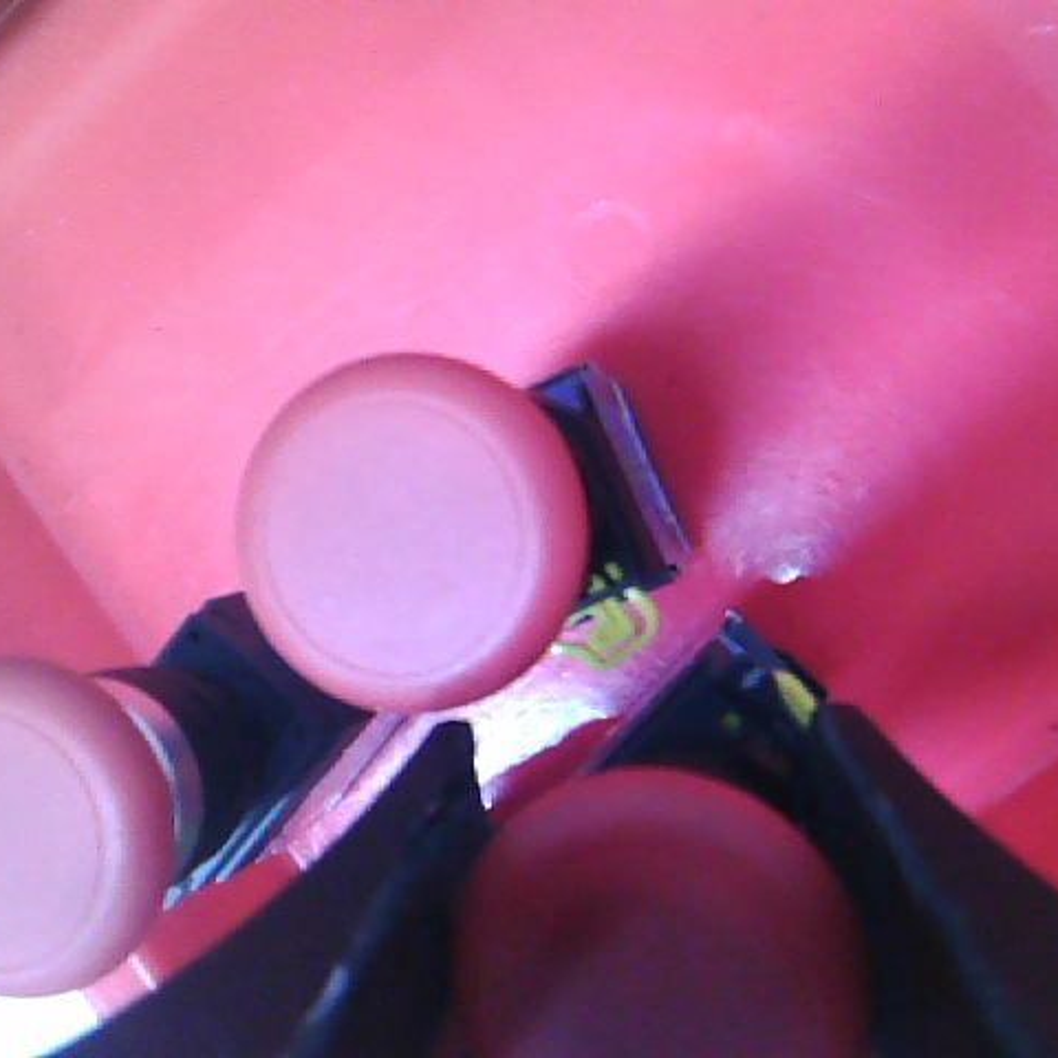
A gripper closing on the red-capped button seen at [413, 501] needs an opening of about 36 mm.
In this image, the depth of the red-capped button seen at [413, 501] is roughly 109 mm.
